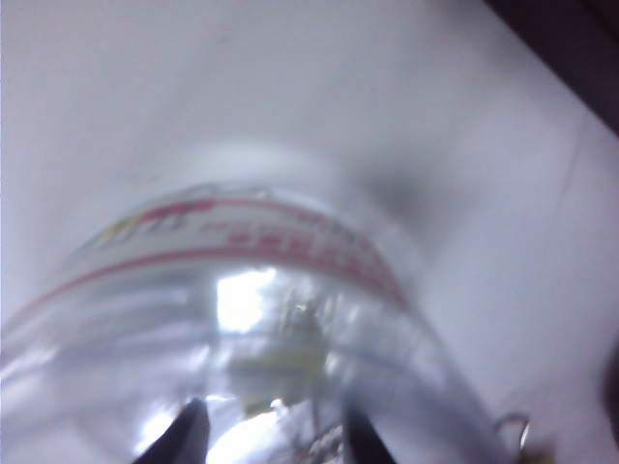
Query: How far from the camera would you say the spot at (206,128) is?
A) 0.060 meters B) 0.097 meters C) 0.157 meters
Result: B
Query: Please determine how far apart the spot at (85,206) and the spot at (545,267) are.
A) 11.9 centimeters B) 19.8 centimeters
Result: A
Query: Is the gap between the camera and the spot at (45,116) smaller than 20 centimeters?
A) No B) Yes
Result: B
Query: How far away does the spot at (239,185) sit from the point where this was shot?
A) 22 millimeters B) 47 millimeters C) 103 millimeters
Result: C
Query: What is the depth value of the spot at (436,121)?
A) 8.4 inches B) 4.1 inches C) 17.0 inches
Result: B
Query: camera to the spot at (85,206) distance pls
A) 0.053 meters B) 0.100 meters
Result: B
